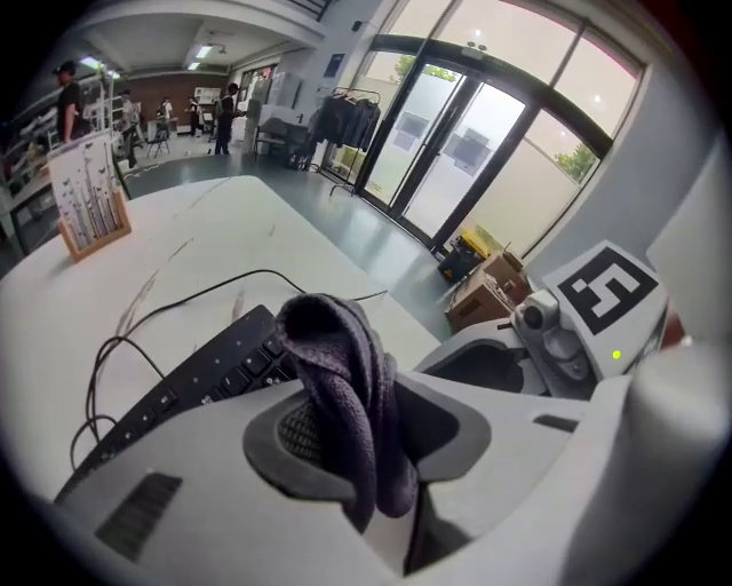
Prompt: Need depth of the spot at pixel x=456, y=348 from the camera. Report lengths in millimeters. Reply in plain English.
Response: It's 141 mm away.

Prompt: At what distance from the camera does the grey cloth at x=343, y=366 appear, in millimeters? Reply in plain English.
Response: 72 mm or so.

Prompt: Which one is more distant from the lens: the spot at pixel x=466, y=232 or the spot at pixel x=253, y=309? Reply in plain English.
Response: The spot at pixel x=466, y=232 is the farther one.

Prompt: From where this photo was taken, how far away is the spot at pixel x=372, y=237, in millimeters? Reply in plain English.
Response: Looks like 1973 mm.

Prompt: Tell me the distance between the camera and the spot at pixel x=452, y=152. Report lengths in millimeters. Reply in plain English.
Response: 1696 mm from the camera.

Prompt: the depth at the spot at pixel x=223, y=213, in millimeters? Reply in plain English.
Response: That's 207 mm.

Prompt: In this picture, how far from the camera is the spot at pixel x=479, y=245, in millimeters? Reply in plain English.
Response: Roughly 1766 mm from the viewpoint.

